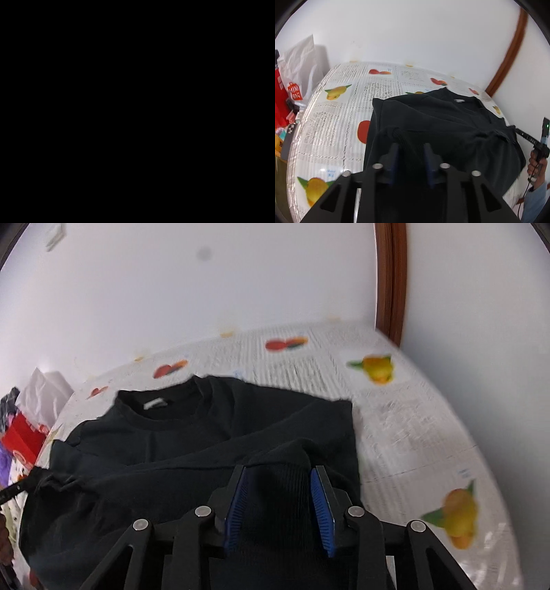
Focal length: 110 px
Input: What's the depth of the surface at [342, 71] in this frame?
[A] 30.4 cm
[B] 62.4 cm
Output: [A] 30.4 cm
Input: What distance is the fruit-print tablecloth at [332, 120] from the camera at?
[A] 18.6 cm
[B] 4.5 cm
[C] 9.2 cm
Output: [A] 18.6 cm
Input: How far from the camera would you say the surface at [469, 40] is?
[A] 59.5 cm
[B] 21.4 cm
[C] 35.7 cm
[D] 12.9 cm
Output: [C] 35.7 cm
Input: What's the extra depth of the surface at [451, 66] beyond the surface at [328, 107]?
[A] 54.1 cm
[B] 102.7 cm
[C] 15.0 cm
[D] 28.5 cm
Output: [D] 28.5 cm
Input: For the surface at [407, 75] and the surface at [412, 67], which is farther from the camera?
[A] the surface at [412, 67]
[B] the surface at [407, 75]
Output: [A] the surface at [412, 67]
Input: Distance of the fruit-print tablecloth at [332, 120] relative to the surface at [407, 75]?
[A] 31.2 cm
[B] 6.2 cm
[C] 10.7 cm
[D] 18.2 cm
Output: [A] 31.2 cm
